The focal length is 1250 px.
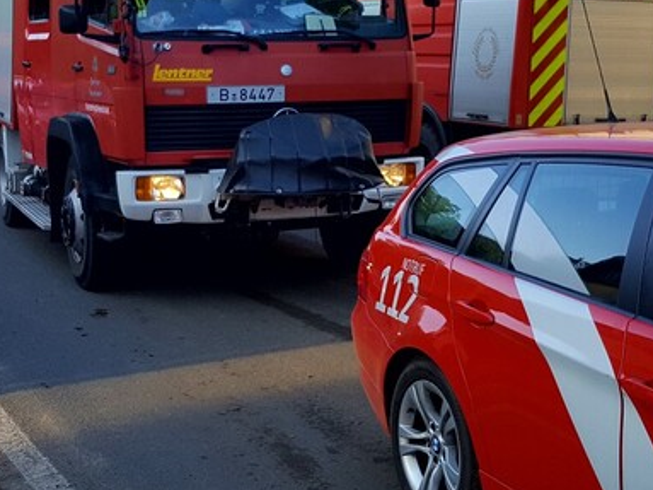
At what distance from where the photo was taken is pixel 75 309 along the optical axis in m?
8.89

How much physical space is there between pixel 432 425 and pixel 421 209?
88 centimetres

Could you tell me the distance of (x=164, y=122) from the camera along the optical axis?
335 inches

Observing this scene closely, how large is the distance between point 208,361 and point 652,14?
805 centimetres

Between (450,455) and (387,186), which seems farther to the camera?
(387,186)

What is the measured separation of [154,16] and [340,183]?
170cm

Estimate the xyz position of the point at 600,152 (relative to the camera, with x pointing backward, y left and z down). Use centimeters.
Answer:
(-396, -88, -29)

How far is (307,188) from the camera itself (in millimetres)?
8371

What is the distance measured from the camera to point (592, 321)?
12.1 feet

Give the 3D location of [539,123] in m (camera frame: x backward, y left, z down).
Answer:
(-13.24, -2.27, -1.29)

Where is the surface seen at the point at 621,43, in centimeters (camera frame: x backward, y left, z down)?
(-1333, -317, -216)

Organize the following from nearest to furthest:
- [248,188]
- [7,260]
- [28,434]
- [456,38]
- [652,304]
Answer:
[652,304]
[28,434]
[248,188]
[7,260]
[456,38]

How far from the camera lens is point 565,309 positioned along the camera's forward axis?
3813 mm

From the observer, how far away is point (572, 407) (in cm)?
372

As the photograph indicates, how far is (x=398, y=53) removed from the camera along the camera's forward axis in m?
9.09

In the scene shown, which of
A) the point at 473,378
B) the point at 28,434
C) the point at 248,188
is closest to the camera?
the point at 473,378

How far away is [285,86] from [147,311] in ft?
6.06

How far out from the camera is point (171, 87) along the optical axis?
27.7ft

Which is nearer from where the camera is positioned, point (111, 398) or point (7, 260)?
point (111, 398)

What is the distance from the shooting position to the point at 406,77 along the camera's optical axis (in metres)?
9.10

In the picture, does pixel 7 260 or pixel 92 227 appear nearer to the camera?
pixel 92 227

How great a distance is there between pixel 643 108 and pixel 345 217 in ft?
19.9

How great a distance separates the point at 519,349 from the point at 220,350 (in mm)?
3895
